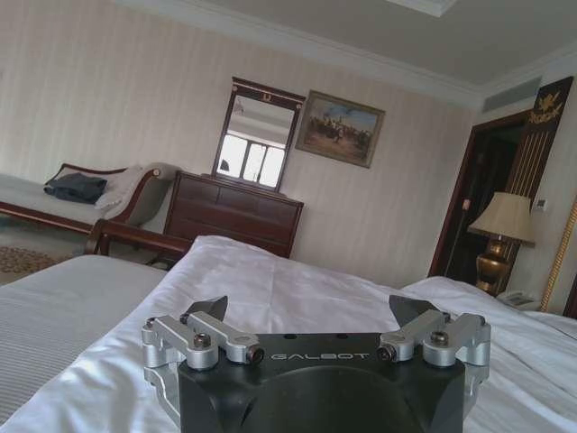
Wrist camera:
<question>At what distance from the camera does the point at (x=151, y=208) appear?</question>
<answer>3.24 m</answer>
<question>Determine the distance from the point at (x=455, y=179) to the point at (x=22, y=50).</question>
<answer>4.48 m</answer>
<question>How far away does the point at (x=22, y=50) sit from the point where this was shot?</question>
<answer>3.34 m</answer>
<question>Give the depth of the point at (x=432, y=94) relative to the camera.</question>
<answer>3.67 m</answer>
